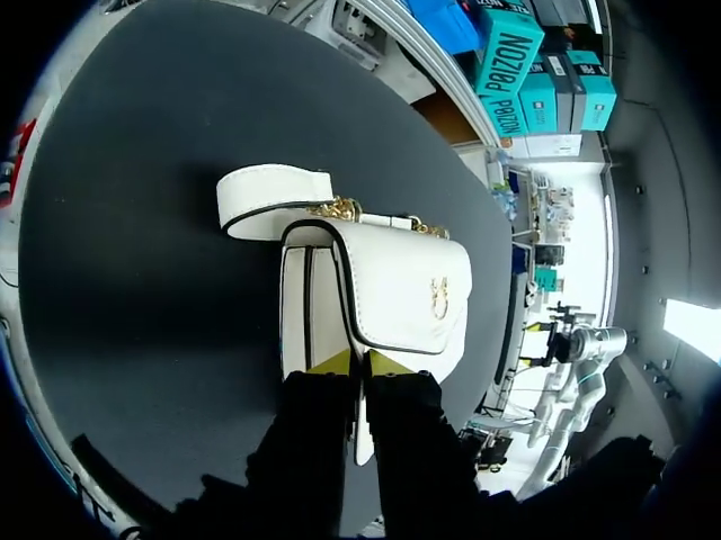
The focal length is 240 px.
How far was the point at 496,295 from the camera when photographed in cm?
63.5

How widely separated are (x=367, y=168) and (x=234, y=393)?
205 millimetres

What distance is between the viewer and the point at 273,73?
0.403ft

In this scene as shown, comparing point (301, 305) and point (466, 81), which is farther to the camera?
point (466, 81)

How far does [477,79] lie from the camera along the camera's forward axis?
1.679 feet

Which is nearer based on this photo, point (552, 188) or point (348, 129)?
point (348, 129)

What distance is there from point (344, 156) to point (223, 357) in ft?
0.558

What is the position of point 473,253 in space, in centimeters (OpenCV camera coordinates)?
(22.2, -2.9, 42.8)

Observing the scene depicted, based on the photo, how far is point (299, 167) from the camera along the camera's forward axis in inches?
5.90

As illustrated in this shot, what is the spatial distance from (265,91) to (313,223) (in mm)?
111

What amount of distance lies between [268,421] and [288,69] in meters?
0.266

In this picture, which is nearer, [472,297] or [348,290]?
[348,290]

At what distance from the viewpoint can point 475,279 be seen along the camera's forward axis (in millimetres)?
449

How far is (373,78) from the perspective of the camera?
200 millimetres

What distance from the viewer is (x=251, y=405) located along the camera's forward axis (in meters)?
0.128

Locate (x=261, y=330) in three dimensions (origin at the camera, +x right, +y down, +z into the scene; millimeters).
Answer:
(-61, 38, 136)

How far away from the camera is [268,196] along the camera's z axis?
4.43 inches
